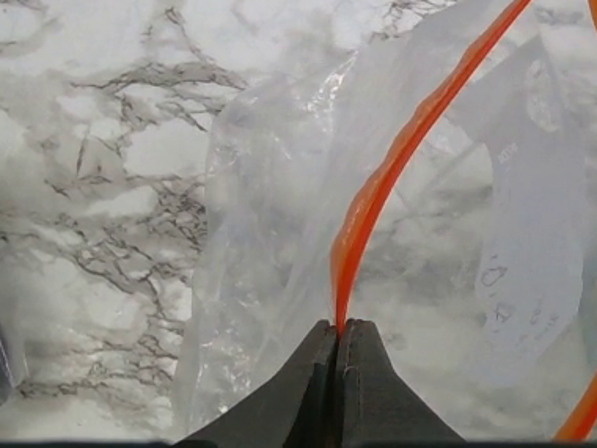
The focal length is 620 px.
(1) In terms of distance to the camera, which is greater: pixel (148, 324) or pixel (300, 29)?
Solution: pixel (300, 29)
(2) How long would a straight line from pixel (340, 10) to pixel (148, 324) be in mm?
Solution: about 254 millimeters
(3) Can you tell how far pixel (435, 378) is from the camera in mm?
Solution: about 385 millimeters
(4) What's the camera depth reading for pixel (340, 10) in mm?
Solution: about 448 millimeters
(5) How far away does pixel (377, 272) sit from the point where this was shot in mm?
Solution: about 399 millimeters
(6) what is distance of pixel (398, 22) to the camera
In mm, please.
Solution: about 454 millimeters
